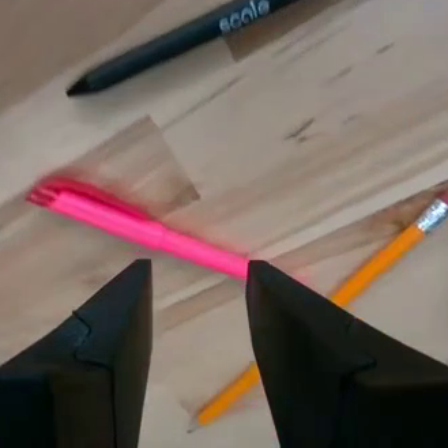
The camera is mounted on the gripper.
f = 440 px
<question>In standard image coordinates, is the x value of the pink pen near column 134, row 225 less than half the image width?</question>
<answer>Yes.</answer>
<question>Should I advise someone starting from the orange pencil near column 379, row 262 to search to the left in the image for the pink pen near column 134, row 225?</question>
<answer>Yes.</answer>
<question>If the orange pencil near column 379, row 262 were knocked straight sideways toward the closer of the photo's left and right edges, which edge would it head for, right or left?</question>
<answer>Right.</answer>
